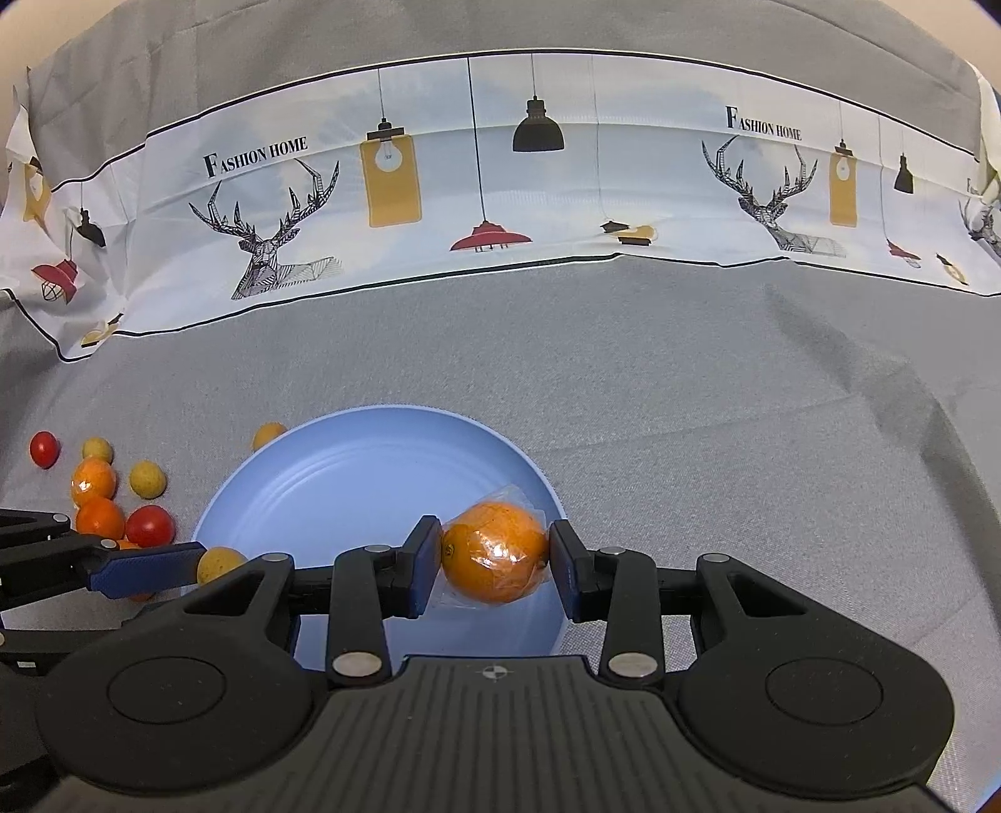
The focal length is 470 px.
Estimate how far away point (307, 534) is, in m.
0.234
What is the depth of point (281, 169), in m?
0.436
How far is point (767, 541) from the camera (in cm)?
22.1
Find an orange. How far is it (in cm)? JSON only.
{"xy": [497, 551], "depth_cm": 12.4}
